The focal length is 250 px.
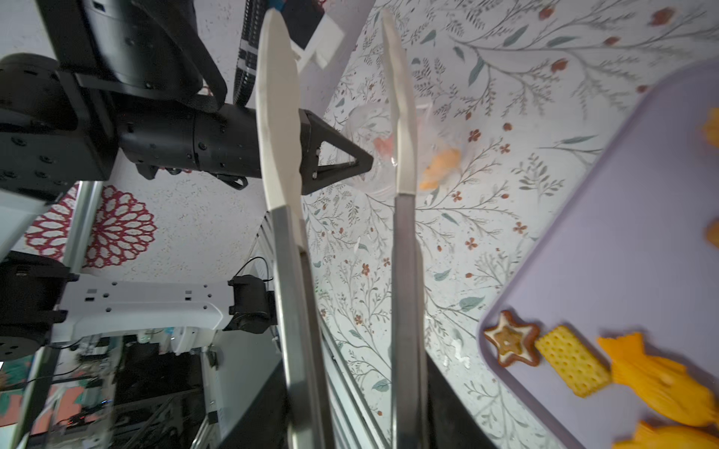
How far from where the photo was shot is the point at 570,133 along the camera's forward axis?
0.861ft

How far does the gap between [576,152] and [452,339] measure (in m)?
0.234

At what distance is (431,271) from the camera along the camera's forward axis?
34.4 centimetres

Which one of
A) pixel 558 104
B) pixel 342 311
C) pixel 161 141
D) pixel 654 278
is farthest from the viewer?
pixel 342 311

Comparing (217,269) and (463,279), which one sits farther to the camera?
(217,269)

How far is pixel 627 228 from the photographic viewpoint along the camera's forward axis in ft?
0.719

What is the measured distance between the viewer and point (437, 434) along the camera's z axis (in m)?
0.062

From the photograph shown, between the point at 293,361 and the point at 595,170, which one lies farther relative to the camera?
the point at 595,170

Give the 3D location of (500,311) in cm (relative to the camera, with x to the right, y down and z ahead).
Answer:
(15.5, 9.2, 27.0)

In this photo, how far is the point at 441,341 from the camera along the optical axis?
31.5cm

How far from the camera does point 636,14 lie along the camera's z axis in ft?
0.799

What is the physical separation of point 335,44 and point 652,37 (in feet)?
0.971

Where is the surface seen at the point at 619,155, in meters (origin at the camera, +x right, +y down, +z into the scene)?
(0.244, -0.056, 0.231)

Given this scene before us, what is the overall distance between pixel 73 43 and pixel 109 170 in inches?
2.75

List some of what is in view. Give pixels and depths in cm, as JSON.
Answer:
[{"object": "yellow square", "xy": [572, 360], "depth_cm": 22.0}, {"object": "brown star", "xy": [512, 344], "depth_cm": 24.6}]

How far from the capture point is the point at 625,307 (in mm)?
211

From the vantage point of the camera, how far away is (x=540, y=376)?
0.790 feet

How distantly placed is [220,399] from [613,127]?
993 millimetres
